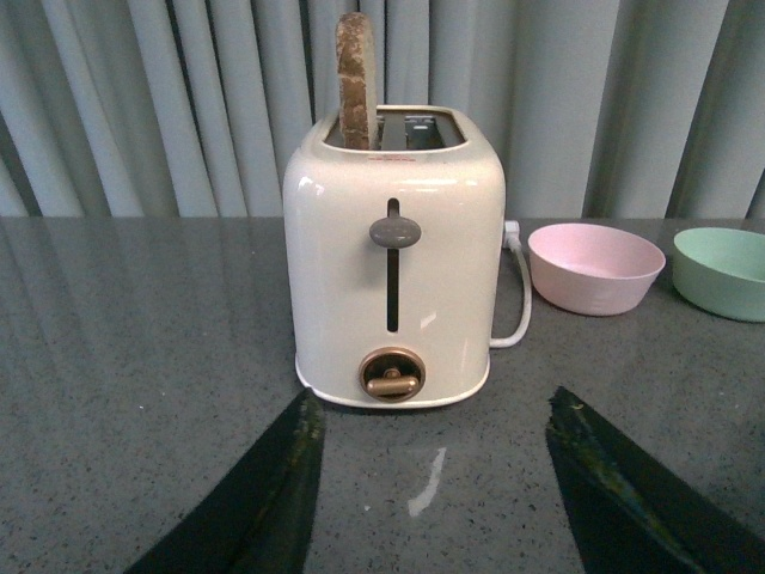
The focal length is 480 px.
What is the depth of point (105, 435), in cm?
29.5
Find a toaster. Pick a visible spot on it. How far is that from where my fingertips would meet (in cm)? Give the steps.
Where the fingertips would meet: pixel (423, 394), depth: about 10.2 cm
Toaster: pixel (395, 226), depth: about 21.7 cm
Forward = object depth - fingertip depth = 21.7 - 10.2 = 11.5 cm
Right of the fingertips: about -0.3 cm
Down from the fingertips: about -5.2 cm
Distance = sqrt(forward^2 + right^2 + down^2) = sqrt(11.5^2 + (-0.3)^2 + (-5.2)^2) = 12.6 cm
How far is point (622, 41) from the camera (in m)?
0.534
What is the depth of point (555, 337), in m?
0.385
